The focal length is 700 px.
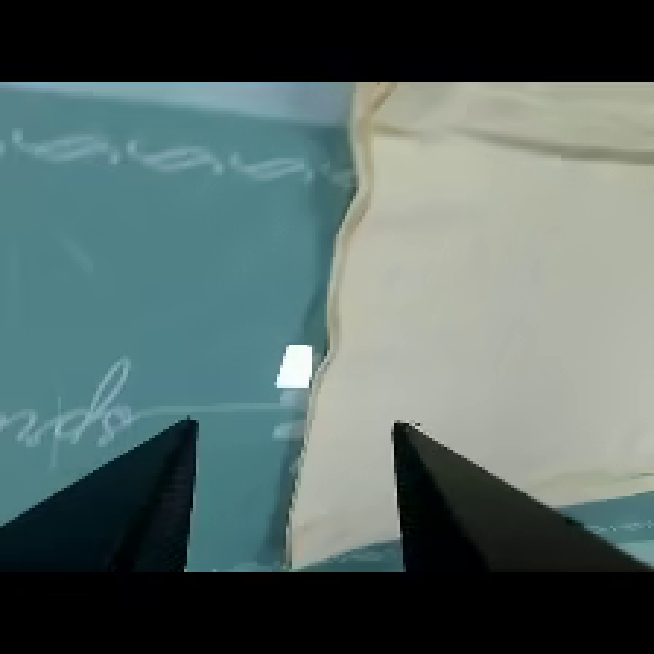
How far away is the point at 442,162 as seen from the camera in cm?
27.6

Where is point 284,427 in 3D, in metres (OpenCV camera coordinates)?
(-0.009, 0.041, 0.322)

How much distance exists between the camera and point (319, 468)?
346 millimetres

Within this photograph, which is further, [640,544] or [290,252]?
[640,544]

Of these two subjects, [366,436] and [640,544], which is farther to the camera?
[640,544]

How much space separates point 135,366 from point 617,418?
0.945 ft

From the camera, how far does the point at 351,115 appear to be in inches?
9.94

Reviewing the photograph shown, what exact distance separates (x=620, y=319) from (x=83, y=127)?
0.28 meters

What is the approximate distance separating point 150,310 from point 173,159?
59 mm

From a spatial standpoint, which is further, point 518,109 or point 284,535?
point 284,535

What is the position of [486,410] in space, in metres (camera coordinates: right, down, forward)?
(0.095, 0.038, 0.366)

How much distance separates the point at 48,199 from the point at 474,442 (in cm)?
25.0

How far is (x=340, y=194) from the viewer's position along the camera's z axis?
0.878 ft

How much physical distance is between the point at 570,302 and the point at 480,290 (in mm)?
57

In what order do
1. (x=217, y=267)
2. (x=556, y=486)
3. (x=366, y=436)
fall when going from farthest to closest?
(x=556, y=486) > (x=366, y=436) > (x=217, y=267)

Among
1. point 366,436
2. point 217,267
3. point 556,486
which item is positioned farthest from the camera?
point 556,486

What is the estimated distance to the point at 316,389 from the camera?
1.036 feet

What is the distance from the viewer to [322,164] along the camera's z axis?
0.850ft

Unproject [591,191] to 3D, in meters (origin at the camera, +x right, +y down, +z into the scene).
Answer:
(0.127, -0.065, 0.311)

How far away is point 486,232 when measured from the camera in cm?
30.2

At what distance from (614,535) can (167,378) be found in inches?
14.19

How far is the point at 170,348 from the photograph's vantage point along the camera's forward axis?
10.93 inches

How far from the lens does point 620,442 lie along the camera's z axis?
0.43 m
